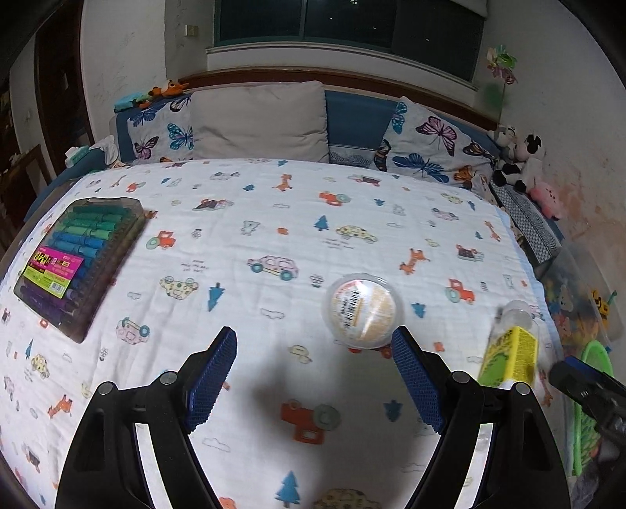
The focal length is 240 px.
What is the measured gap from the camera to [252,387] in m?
0.172

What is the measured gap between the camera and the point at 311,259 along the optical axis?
0.263 metres

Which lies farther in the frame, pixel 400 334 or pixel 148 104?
pixel 148 104

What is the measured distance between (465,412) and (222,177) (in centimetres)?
41.7

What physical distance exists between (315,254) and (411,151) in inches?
35.36

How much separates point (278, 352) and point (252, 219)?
17.7 cm

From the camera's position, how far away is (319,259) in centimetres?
26.5

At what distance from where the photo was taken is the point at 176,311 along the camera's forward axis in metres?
0.209

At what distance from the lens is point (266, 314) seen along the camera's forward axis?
0.707 ft

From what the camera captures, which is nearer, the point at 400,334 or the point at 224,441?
the point at 400,334

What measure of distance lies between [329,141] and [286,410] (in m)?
1.110

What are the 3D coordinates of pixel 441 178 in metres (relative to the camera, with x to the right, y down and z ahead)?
(0.560, -0.382, 0.889)

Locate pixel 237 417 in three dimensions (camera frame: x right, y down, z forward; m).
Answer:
(-0.058, 0.117, 0.153)

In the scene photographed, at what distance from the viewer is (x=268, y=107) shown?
0.804 m

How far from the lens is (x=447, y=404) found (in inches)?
2.42

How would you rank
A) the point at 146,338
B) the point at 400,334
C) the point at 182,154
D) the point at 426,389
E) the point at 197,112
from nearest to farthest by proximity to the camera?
1. the point at 426,389
2. the point at 400,334
3. the point at 146,338
4. the point at 197,112
5. the point at 182,154

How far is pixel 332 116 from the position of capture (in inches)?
37.00
